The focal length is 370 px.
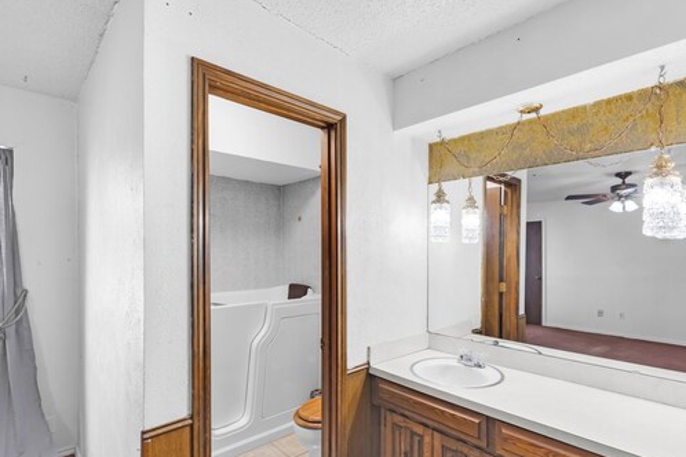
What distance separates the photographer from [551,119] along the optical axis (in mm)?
1828

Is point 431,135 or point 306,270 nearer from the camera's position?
point 431,135

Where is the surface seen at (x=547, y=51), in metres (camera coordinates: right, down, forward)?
(0.85, -0.73, 1.54)

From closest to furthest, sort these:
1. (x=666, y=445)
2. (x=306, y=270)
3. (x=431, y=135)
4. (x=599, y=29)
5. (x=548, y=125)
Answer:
(x=666, y=445) → (x=599, y=29) → (x=548, y=125) → (x=431, y=135) → (x=306, y=270)

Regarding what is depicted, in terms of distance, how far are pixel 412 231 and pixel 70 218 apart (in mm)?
2345

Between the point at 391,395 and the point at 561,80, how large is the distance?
5.34 ft

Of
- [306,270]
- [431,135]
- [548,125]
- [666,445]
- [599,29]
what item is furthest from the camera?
[306,270]

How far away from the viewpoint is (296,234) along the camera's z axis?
3835 mm

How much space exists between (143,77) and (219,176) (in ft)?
8.05

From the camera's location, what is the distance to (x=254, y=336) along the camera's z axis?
2750mm

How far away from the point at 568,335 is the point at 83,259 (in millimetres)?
2879

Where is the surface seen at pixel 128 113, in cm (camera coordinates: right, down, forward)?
(-79, -42, 147)

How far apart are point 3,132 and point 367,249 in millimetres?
2413

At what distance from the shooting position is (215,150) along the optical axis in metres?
2.64

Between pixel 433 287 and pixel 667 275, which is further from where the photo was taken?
pixel 433 287

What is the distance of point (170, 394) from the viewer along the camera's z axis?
128cm

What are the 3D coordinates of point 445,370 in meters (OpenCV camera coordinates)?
(0.59, 0.81, 2.03)

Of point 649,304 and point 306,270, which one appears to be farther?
point 306,270

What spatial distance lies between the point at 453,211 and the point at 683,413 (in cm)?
142

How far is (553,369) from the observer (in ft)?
5.70

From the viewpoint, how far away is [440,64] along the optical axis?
1.96 meters

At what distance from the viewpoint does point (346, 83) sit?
6.38 feet

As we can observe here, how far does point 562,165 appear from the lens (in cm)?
183
